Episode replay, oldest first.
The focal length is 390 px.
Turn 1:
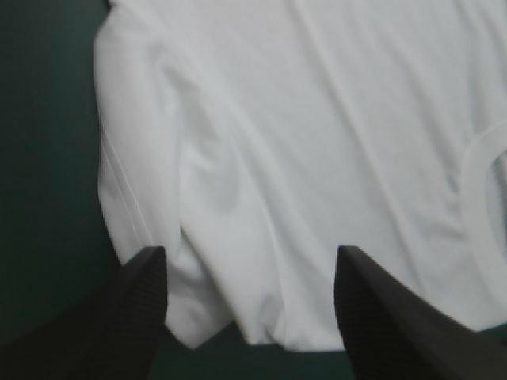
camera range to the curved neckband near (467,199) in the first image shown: 11.7 in.
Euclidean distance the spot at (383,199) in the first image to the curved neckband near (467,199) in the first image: 2.9 in.
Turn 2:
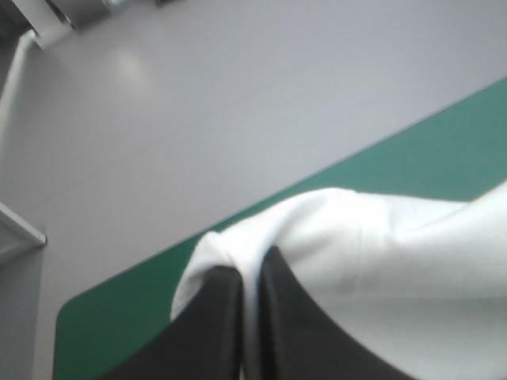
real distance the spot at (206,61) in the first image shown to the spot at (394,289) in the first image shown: 7.7 in.
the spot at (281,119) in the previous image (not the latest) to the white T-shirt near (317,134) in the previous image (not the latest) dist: 1.1 in.
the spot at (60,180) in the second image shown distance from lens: 100.9 in.
